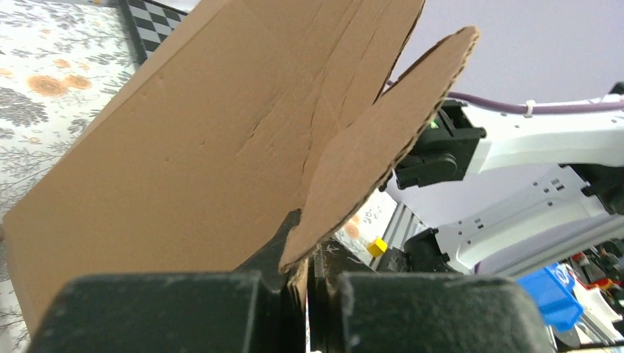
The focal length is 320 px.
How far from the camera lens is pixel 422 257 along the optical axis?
48.5 cm

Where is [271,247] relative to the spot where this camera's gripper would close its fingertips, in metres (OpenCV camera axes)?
(-0.011, 0.002, -0.052)

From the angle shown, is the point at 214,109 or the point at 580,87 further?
the point at 580,87

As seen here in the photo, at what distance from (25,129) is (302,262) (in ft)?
1.465

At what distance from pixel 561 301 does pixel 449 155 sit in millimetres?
851

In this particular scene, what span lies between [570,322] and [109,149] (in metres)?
1.111

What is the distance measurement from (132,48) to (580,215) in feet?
2.434

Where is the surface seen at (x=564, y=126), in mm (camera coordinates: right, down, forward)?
(244, -52, 304)

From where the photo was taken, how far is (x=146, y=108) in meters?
0.216

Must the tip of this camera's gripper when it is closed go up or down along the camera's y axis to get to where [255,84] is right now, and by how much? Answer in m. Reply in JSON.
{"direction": "up", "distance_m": 0.073}

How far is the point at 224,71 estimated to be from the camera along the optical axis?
19.1 cm

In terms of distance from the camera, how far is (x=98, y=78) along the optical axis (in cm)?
48.0

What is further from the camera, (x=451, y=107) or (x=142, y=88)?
(x=451, y=107)

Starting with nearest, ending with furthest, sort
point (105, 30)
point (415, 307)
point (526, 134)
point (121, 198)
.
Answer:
point (415, 307)
point (121, 198)
point (526, 134)
point (105, 30)

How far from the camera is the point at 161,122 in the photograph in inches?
8.22

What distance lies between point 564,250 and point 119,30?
1.014 metres

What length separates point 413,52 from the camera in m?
0.694

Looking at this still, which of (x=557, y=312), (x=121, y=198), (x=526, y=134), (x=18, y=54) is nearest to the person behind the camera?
(x=121, y=198)

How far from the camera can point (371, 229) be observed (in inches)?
26.48

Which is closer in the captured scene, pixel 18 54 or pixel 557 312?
pixel 18 54

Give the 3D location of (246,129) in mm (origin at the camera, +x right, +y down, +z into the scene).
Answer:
(-38, -28, 180)

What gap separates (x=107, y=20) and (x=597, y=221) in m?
1.048

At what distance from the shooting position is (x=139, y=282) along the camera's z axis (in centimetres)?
3.3

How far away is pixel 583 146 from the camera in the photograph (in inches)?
12.50

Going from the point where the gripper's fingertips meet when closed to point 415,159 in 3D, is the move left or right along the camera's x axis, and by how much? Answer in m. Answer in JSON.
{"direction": "right", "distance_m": 0.097}

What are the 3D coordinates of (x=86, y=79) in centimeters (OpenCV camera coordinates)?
(-33.8, -15.0, 46.5)

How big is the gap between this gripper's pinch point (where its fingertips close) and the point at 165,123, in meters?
0.125
